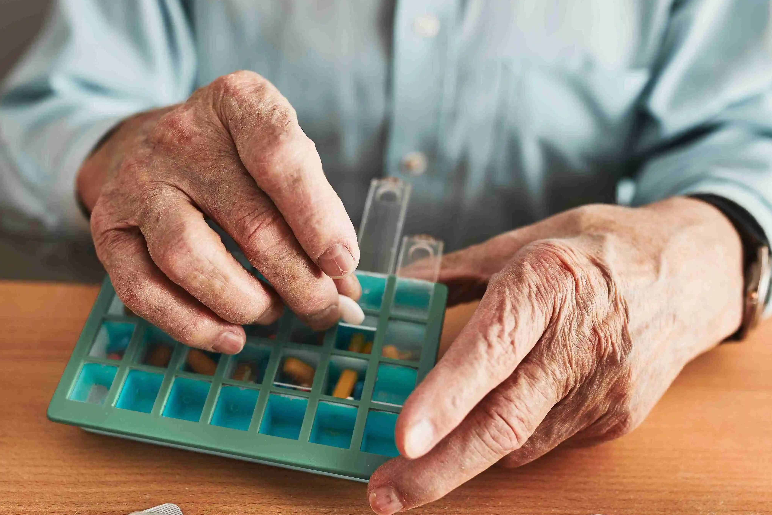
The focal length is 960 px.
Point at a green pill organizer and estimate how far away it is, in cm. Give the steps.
Pixel: (266, 387)
Edge pixels: (53, 398), (431, 367)
Size in pixels = √((431 - 53)² + (398 - 367)²) = 379 px
Actual size ≈ 16.0 cm
Depth = focal length · actual size / size in pixels = 960 · 16.0 / 379 = 40.5 cm
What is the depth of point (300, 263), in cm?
38.2
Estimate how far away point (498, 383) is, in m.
0.354
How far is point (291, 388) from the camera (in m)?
0.399
